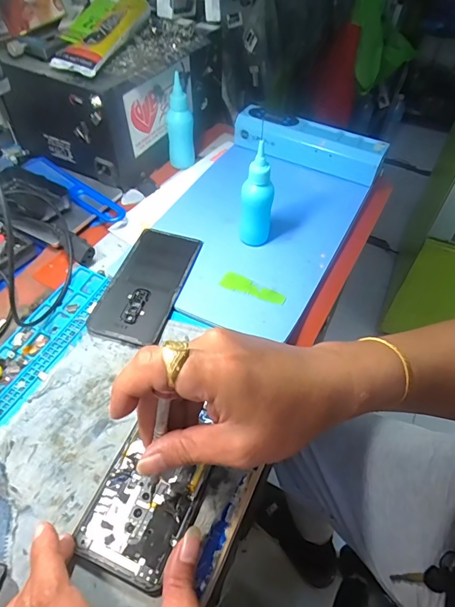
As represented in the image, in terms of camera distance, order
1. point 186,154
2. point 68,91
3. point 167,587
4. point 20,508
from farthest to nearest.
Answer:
point 186,154 → point 68,91 → point 20,508 → point 167,587

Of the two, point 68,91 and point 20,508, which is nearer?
point 20,508

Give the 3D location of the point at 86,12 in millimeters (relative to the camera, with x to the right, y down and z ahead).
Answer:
(-182, -375, 516)

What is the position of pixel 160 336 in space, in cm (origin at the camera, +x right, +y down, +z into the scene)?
(-6.5, 3.2, 38.9)

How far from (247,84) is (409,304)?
2.543ft

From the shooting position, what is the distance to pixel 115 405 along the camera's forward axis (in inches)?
8.66

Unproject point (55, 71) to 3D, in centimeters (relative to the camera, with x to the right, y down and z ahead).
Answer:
(-19.1, -25.8, 44.5)

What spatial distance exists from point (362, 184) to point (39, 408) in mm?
469

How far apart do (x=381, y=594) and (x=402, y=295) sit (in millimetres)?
839

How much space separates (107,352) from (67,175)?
0.280 metres

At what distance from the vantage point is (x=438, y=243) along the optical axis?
1.004m

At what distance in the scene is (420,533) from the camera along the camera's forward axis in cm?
47.4

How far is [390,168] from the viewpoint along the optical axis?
206.7cm

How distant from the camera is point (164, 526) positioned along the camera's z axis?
283 mm

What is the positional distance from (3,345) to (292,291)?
289 mm

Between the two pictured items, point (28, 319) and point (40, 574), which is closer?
point (40, 574)

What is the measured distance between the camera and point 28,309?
1.340ft

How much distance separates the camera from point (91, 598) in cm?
26.4

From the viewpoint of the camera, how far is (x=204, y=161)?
580mm

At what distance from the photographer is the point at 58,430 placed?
332 millimetres

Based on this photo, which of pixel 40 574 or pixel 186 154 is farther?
pixel 186 154

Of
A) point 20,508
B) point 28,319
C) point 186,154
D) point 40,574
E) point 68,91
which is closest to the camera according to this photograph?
point 40,574

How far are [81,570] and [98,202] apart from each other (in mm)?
384
